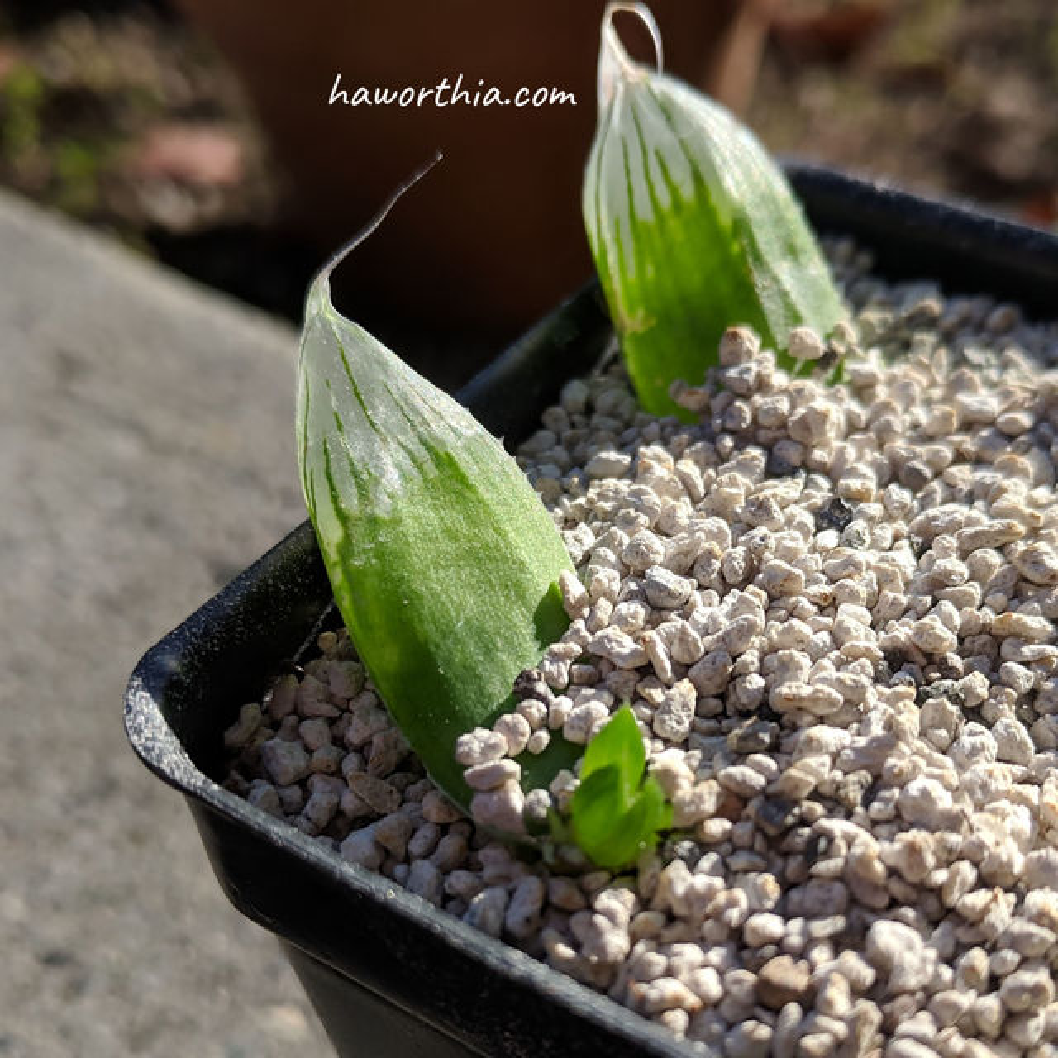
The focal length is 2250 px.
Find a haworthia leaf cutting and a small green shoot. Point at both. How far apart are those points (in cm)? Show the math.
Haworthia leaf cutting: at (422, 539), depth ~ 15.7 cm
Small green shoot: at (617, 797), depth ~ 14.6 cm
Offset across the image ~ 2.1 cm
Depth offset = 15.7 - 14.6 = 1.1 cm
Straight-line distance = sqrt(offset across the image**2 + depth offset**2) = sqrt(2.1**2 + 1.1**2) = 2.4 cm
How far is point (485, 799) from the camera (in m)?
0.151
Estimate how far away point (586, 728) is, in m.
0.153
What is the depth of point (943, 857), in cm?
14.7
